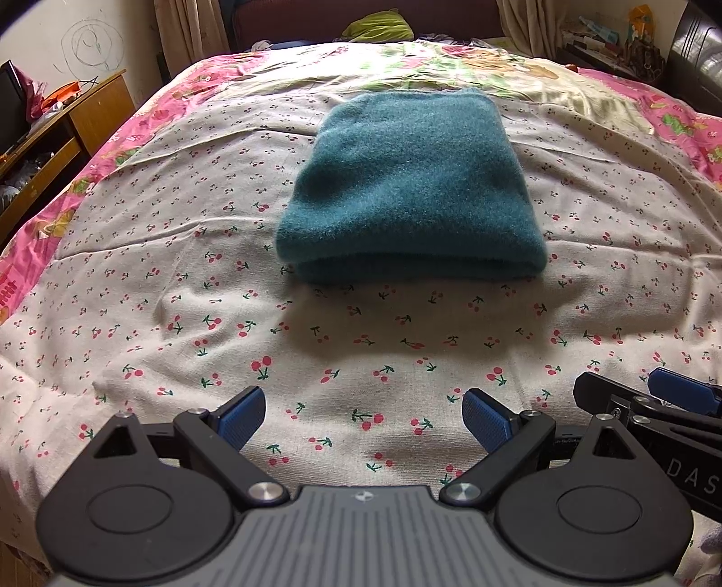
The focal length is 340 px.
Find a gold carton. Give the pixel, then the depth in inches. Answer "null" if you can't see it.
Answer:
null
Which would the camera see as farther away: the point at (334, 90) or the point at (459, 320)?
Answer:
the point at (334, 90)
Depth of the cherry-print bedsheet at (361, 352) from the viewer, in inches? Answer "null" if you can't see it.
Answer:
9.0in
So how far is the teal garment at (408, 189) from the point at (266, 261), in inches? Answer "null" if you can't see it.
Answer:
5.4in
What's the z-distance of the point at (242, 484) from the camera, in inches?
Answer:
2.4in
